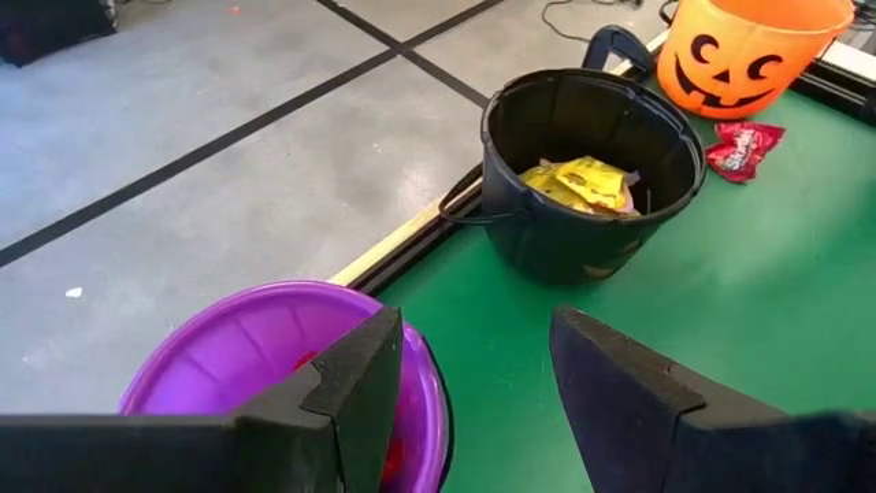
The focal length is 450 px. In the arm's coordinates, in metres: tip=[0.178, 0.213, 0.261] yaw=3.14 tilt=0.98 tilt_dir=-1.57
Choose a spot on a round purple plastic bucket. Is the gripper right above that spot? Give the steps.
Round purple plastic bucket: at (236, 349)
Where the gripper would land: (458, 491)
Offset right in the image ≈ -0.140 m
Offset up in the image ≈ 0.064 m
Image right, in the arm's axes = (cos(yaw), sin(yaw)) = (cos(3.14), sin(3.14)) = (-1.000, 0.002)
Image up, in the arm's axes = (-sin(yaw), cos(yaw)) = (-0.002, -1.000)
Move = offset right × image right + offset up × image up = -0.140 × (-1.000, 0.002) + 0.064 × (-0.002, -1.000) = (0.140, -0.064) m
New position = tip + move = (0.178, 0.213) + (0.140, -0.064) = (0.318, 0.149) m
Distance to move = √(0.140² + (-0.064)²) = 0.154 m
Lined up (within 0.02 m)? 0.154 ≥ 0.02, so no
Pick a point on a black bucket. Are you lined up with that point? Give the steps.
Black bucket: at (570, 114)
Where the gripper would land: (458, 491)
Offset right in the image ≈ 0.112 m
Offset up in the image ≈ 0.308 m
Image right, in the arm's axes = (cos(yaw), sin(yaw)) = (cos(3.14), sin(3.14)) = (-1.000, 0.002)
Image up, in the arm's axes = (-sin(yaw), cos(yaw)) = (-0.002, -1.000)
Move = offset right × image right + offset up × image up = 0.112 × (-1.000, 0.002) + 0.308 × (-0.002, -1.000) = (-0.113, -0.308) m
New position = tip + move = (0.178, 0.213) + (-0.113, -0.308) = (0.065, -0.095) m
Distance to move = √((-0.113)² + (-0.308)²) = 0.328 m
Lined up (within 0.02 m)? 0.328 ≥ 0.02, so no
